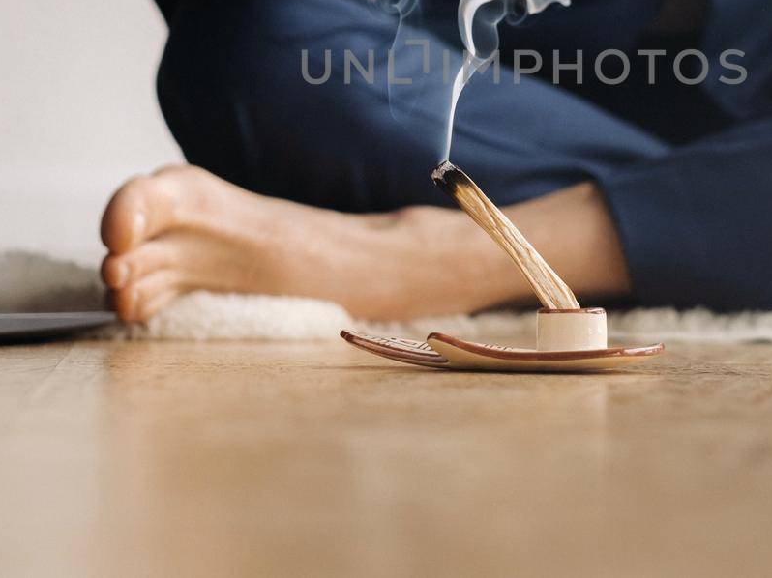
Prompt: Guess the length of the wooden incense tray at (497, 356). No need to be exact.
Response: 0.15 meters

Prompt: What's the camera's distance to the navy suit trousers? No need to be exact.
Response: 1.24 meters

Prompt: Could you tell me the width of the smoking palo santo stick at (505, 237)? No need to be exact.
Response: 0.01 meters

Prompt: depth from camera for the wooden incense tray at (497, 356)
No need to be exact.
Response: 0.87 meters

